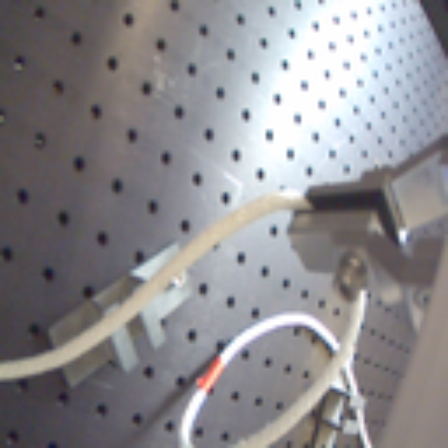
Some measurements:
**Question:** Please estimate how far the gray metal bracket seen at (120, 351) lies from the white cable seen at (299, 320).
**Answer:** 16.3 cm

